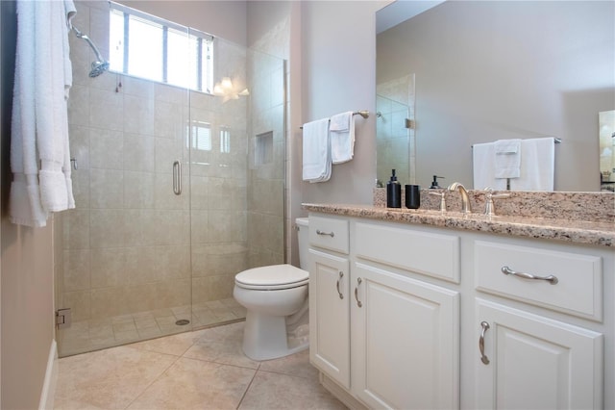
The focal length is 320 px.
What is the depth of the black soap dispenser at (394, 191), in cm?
151.5
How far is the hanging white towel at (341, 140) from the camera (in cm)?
198.1
